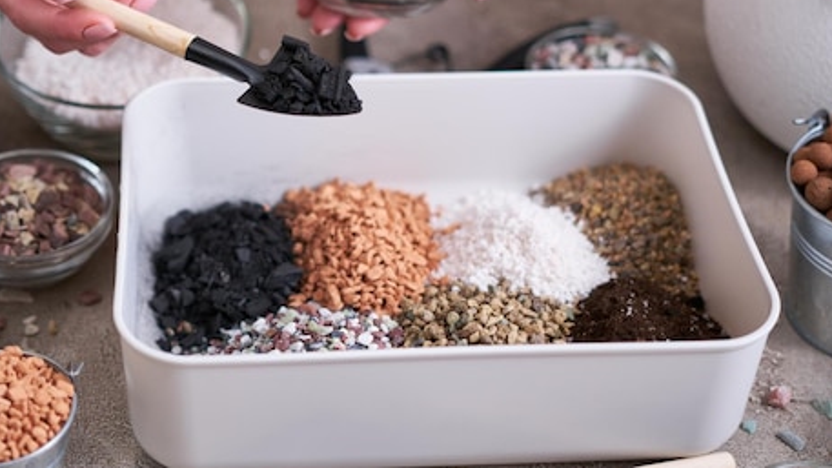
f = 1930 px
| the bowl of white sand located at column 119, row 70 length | 0.128 meters |
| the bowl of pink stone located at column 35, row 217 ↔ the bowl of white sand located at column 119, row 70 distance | 0.114 meters |
